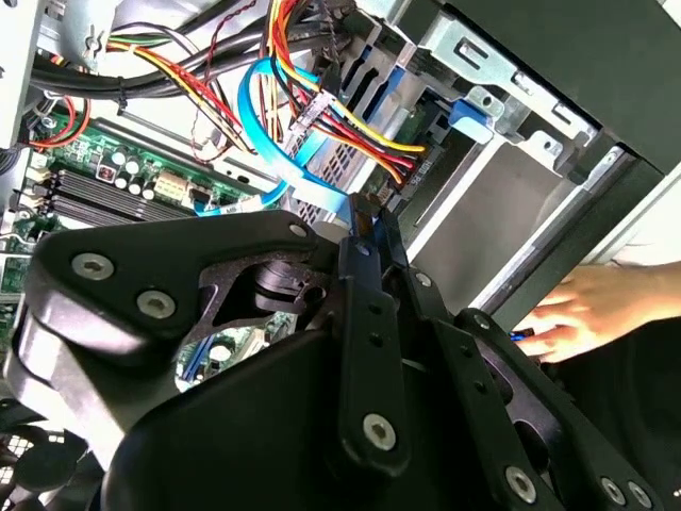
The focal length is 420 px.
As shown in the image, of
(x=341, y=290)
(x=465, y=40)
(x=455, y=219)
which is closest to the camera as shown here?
(x=341, y=290)

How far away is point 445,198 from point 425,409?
0.12 m

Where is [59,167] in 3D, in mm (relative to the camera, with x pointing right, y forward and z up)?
(-187, 278, 57)

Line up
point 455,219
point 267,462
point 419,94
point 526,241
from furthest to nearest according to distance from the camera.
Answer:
point 455,219, point 526,241, point 419,94, point 267,462

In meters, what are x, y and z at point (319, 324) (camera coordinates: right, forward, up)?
(-0.005, 0.101, -0.017)

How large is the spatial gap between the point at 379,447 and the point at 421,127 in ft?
0.45

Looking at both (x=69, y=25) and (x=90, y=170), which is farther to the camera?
(x=90, y=170)

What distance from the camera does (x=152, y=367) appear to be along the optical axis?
70 millimetres

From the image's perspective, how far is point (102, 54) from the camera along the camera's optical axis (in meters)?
0.21

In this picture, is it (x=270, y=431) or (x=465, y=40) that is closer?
(x=270, y=431)

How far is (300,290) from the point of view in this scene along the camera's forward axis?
11.4 centimetres

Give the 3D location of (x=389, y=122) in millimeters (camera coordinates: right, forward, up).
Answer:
(21, 170, 53)

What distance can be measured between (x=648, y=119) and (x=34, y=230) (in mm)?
366

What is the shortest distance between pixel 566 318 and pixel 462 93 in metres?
0.35

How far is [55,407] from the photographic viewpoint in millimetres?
78

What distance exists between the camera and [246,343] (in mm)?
401

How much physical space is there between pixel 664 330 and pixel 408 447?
79.0 cm

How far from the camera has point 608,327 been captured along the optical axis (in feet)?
1.42

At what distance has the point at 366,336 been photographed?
84 mm

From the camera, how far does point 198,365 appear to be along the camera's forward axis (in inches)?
15.89

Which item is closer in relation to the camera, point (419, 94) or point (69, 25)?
point (419, 94)

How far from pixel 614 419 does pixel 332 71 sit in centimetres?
78.4

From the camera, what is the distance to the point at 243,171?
31.5cm
